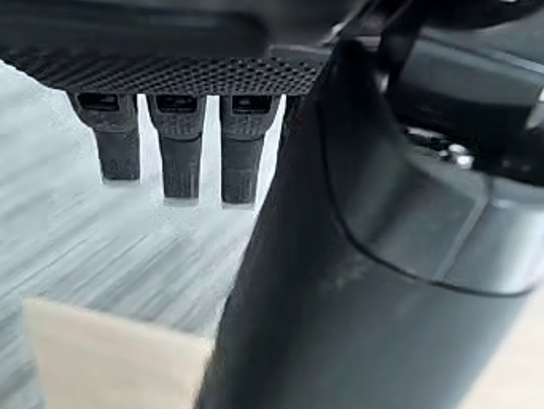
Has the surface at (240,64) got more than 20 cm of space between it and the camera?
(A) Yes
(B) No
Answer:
(B)
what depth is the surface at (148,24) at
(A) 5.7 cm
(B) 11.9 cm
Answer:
(A)
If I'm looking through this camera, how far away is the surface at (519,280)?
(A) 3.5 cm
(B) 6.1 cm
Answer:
(B)
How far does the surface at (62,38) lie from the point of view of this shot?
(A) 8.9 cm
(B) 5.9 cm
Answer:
(B)
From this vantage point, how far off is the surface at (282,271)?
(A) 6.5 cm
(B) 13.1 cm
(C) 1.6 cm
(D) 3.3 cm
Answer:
(A)
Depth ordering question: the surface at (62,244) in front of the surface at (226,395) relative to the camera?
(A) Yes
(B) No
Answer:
(B)
